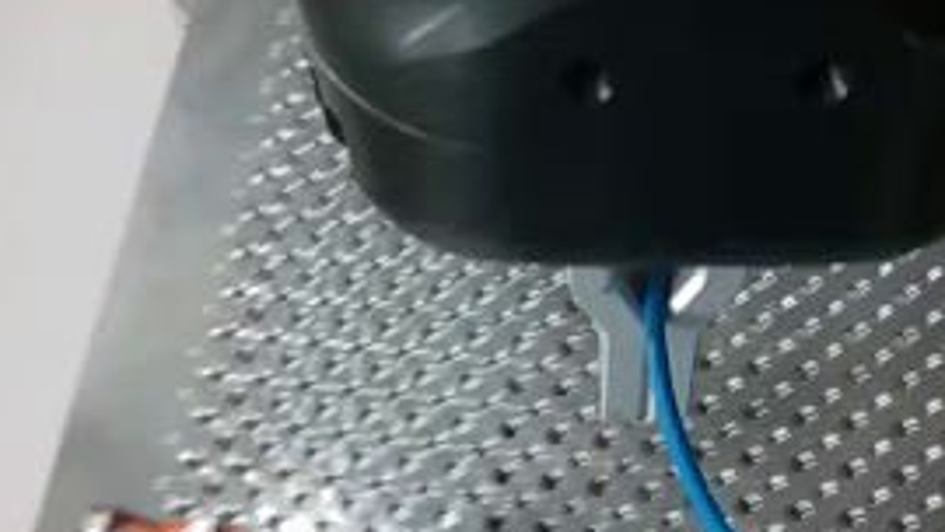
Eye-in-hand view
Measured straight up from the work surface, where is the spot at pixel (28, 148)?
It's 0.0cm up.
